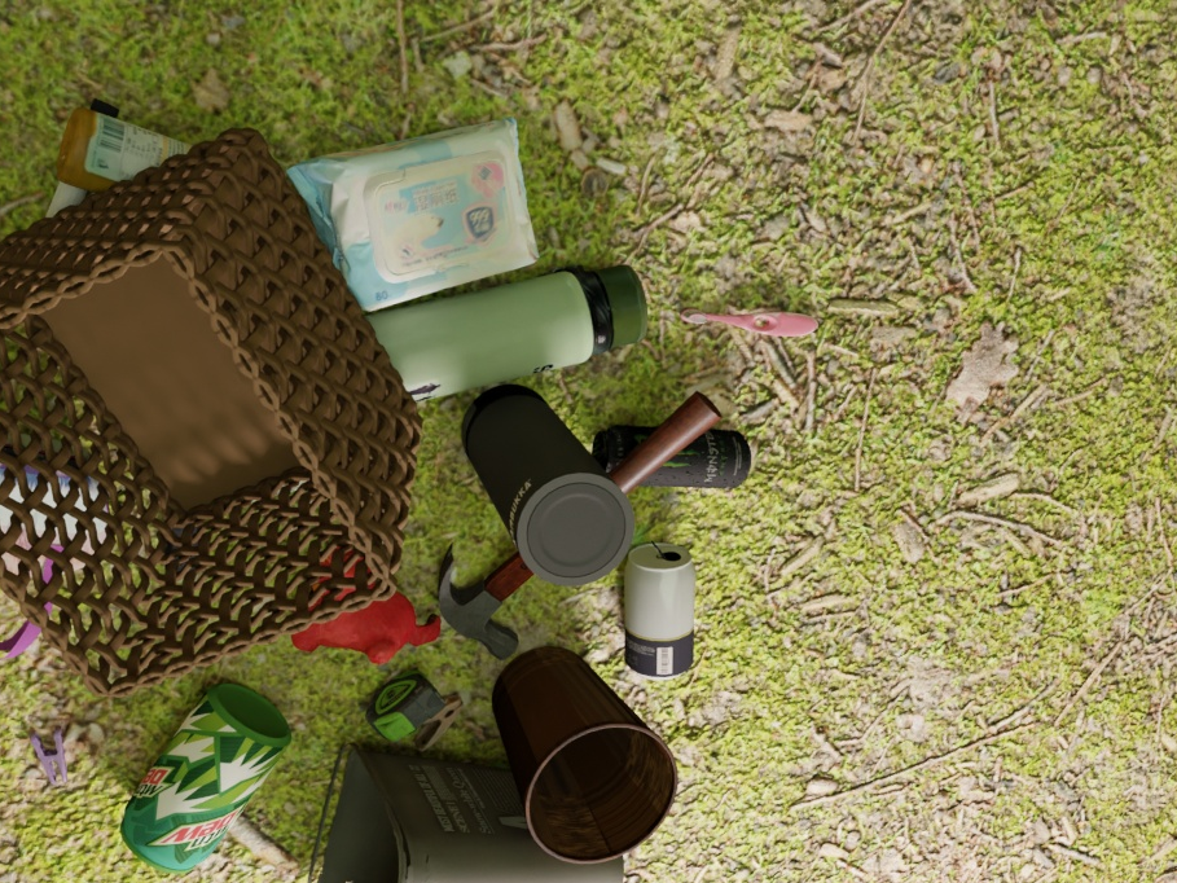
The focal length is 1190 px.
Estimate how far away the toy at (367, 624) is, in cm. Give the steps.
Opposite edges: (292, 642), (440, 623)
Real size parallel to the image plane ≈ 12.5 cm
Apparent size = √((440 - 292)² + (642 - 623)²) = 149 px
Distance from the camera = focal length × real size / apparent size = 1190 × 12.5 / 149 = 99.8 cm
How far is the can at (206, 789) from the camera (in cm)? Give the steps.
Opposite edges: (263, 695), (146, 861)
Real size parallel to the image plane ≈ 17.0 cm
Apparent size = √((263 - 146)² + (861 - 695)²) = 203 px
Distance from the camera = focal length × real size / apparent size = 1190 × 17.0 / 203 = 99.7 cm
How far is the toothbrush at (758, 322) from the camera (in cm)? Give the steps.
Opposite edges: (683, 321), (818, 323)
Real size parallel to the image plane ≈ 11.8 cm
Apparent size = √((818 - 683)² + (323 - 321)²) = 135 px
Distance from the camera = focal length × real size / apparent size = 1190 × 11.8 / 135 = 104.0 cm
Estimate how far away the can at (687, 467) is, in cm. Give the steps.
Opposite edges: (592, 453), (751, 460)
Real size parallel to the image plane ≈ 14.0 cm
Apparent size = √((751 - 592)² + (460 - 453)²) = 159 px
Distance from the camera = focal length × real size / apparent size = 1190 × 14.0 / 159 = 104.8 cm
